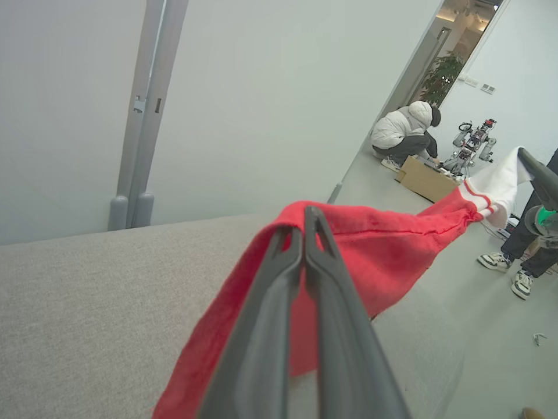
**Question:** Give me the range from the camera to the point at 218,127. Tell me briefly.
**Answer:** The point at 218,127 appears at a camera distance of 31.2 in.

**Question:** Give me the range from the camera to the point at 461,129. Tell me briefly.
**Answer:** The point at 461,129 appears at a camera distance of 145.3 in.

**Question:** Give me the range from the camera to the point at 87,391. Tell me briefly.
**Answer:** The point at 87,391 appears at a camera distance of 10.8 in.

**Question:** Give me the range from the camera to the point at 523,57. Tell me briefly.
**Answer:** The point at 523,57 appears at a camera distance of 126.9 in.

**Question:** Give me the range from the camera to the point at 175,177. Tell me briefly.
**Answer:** The point at 175,177 appears at a camera distance of 31.8 in.

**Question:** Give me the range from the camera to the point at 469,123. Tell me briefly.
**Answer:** The point at 469,123 appears at a camera distance of 145.1 in.

